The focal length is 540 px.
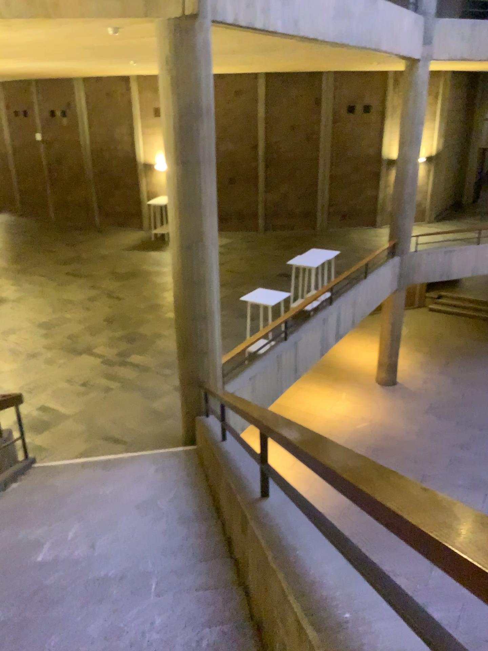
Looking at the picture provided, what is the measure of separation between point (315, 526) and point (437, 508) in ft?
2.71

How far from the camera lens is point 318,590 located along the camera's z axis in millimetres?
1554

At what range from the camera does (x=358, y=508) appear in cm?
120

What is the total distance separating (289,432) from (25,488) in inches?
154

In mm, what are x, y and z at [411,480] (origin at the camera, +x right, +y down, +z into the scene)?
(328, 315, 1058)

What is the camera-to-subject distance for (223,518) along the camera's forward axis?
10.3 feet

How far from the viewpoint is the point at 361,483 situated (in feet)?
3.60

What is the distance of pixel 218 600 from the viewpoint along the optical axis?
238 centimetres

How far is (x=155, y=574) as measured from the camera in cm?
286

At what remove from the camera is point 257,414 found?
6.65 ft

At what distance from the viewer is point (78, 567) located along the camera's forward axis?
3.02 metres

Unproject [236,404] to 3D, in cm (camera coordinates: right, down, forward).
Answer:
(-3, 41, 263)

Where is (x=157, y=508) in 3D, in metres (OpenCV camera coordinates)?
(-0.62, 1.38, 3.95)

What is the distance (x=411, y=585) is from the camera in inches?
40.8

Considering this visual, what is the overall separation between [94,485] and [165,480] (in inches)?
25.1
